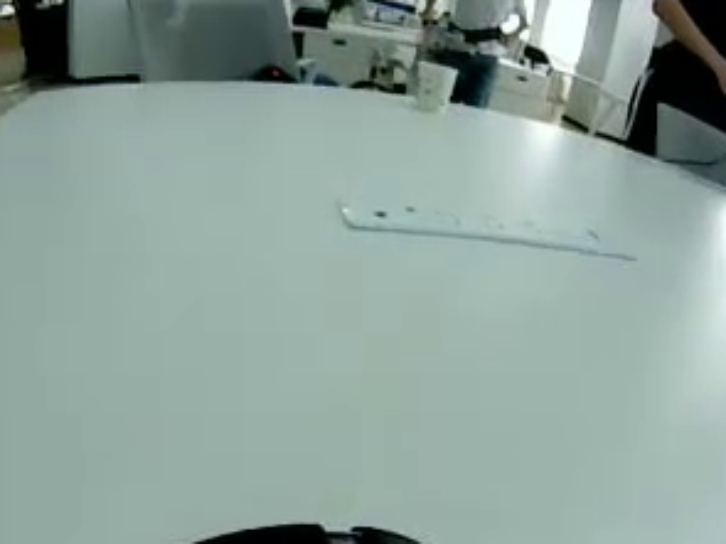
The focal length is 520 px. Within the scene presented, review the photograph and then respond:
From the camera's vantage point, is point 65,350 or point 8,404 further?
point 65,350

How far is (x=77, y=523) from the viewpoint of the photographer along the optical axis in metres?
0.155

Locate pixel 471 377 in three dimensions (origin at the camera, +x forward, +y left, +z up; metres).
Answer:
(0.269, -0.058, -0.055)

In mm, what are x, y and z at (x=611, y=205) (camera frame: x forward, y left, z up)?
(623, -323, 99)

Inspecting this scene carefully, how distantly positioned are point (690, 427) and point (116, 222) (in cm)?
41.9

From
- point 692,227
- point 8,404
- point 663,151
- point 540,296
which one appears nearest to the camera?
point 8,404

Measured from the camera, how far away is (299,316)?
29.0cm

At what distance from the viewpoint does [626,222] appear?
577 mm

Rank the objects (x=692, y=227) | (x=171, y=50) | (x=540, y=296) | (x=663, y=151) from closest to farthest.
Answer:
(x=540, y=296) → (x=692, y=227) → (x=171, y=50) → (x=663, y=151)

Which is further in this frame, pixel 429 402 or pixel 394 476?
pixel 429 402

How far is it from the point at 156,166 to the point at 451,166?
12.80 inches

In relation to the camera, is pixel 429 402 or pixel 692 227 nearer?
pixel 429 402

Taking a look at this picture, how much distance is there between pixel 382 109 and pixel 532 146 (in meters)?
0.245

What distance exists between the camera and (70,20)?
13.211 feet

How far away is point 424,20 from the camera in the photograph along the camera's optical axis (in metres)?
2.844

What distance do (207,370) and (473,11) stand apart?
9.363 ft

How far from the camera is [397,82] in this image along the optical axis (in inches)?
120.59

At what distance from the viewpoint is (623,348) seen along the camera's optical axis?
0.327 meters

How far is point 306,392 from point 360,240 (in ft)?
0.558

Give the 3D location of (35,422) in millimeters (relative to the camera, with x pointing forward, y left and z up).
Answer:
(191, 146, -61)

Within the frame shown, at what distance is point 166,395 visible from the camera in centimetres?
22.0

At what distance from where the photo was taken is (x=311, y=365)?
256mm

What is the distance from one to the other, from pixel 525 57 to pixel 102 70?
14.093 ft
